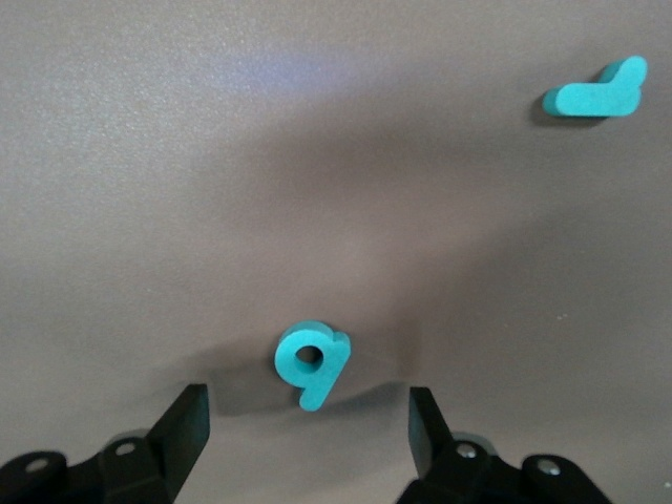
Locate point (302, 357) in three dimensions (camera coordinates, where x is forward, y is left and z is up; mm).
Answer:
(152, 13, -39)

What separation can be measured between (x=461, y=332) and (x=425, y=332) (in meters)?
0.013

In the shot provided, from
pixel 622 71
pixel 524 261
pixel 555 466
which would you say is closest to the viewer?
pixel 555 466

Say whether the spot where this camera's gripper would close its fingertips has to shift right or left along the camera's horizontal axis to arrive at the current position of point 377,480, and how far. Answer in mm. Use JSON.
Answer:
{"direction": "right", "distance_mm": 27}

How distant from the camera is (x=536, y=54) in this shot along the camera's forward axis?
12.4cm

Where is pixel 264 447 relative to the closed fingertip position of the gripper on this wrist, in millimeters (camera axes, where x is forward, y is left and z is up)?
(2, 20, -20)

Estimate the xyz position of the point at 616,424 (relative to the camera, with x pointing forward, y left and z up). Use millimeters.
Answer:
(165, -114, -70)

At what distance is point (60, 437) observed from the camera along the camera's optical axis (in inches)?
6.41

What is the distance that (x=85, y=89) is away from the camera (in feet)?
0.409

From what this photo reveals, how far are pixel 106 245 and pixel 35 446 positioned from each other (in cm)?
9.5

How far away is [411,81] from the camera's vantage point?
12.5cm

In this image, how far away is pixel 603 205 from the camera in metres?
0.138

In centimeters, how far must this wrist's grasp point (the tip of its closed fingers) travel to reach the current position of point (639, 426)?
13.5

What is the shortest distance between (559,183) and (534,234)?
0.019m

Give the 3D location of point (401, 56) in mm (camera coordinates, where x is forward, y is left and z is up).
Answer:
(123, -19, 60)

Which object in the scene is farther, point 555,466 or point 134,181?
point 134,181

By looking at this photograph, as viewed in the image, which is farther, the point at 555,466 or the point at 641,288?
the point at 641,288

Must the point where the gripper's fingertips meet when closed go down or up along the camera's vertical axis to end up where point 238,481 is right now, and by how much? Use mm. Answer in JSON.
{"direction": "down", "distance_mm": 37}

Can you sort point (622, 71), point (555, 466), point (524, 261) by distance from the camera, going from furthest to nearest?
1. point (524, 261)
2. point (622, 71)
3. point (555, 466)

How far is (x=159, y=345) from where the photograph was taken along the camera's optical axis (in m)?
0.151

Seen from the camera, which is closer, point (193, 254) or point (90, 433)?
point (193, 254)

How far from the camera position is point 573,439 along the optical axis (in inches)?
6.57

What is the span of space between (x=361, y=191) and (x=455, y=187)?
0.031 metres

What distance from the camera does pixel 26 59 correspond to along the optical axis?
0.122 meters

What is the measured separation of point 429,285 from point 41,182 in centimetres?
13.6

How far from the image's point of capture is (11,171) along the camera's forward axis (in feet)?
0.432

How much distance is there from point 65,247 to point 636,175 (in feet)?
0.644
